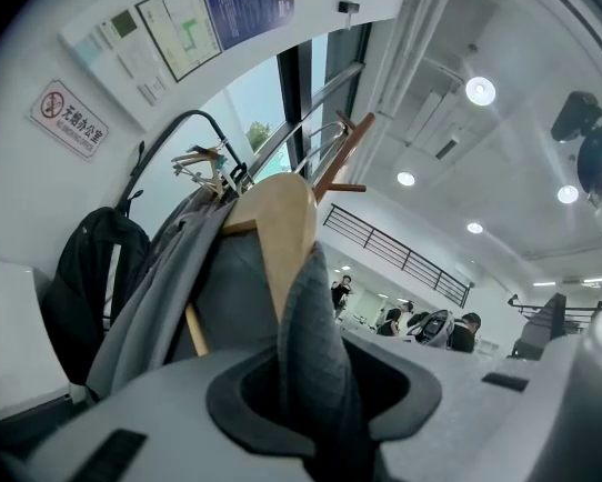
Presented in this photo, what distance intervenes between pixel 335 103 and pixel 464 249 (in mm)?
6591

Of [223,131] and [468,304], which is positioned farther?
[468,304]

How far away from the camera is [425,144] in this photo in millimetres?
3170

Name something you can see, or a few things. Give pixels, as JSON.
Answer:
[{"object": "garment", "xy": [315, 335]}]

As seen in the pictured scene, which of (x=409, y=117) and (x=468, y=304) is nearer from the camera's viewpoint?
(x=409, y=117)

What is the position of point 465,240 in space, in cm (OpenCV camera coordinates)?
(590.9, -11.4, 438.8)

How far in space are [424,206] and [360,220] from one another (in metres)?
2.305

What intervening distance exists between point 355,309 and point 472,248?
16.473ft

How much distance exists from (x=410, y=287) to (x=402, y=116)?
4.876m

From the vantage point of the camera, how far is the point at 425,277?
459.1 cm

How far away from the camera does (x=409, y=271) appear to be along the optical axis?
4.737 metres

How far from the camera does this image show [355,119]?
10.204 ft

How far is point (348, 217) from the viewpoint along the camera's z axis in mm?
5326

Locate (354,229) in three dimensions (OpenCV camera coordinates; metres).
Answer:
(1.738, -0.393, 5.237)

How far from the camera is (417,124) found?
9.354ft

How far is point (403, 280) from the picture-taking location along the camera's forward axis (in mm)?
4689

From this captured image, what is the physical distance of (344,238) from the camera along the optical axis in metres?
5.206

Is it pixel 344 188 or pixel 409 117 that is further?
pixel 409 117
